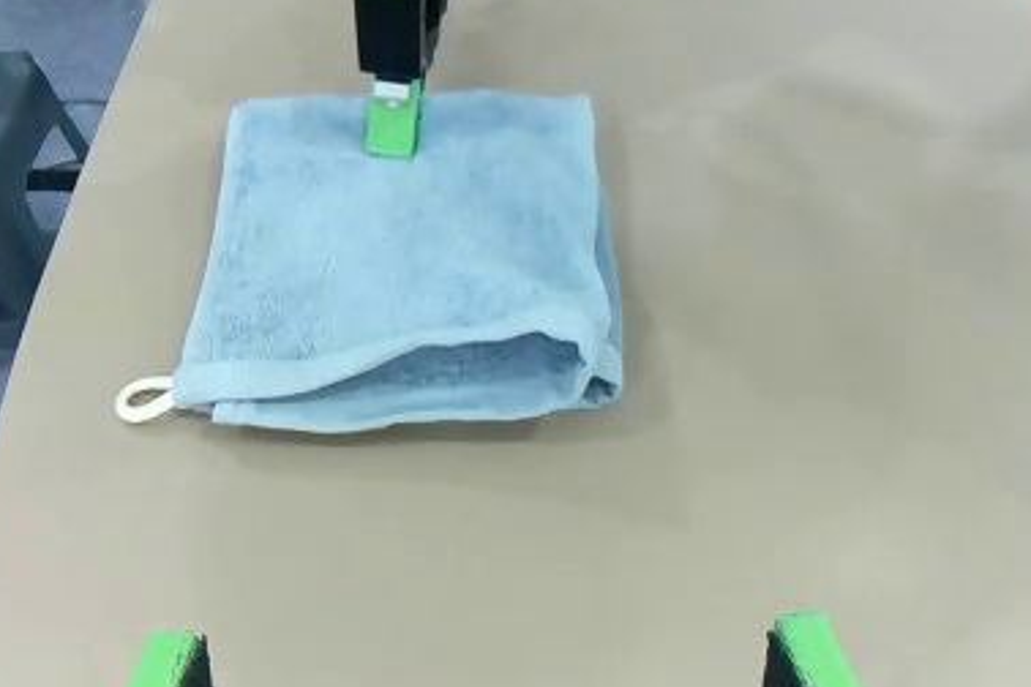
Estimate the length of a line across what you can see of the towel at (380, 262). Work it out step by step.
Physical span ≈ 18.3 cm
Opposite edges: (206, 269), (612, 254)
Span in pixels = √((612 − 206)² + (269 − 254)²) = 406 px
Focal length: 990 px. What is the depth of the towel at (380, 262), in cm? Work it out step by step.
Depth = focal length × physical span / span in pixels = 990 × 18.3 / 406 = 44.6 cm
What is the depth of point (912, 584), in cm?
35.4
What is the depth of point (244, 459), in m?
0.387
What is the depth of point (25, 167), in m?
1.251
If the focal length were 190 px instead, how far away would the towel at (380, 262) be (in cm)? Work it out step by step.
Depth = focal length × physical span / span in pixels = 190 × 18.3 / 406 = 8.6 cm
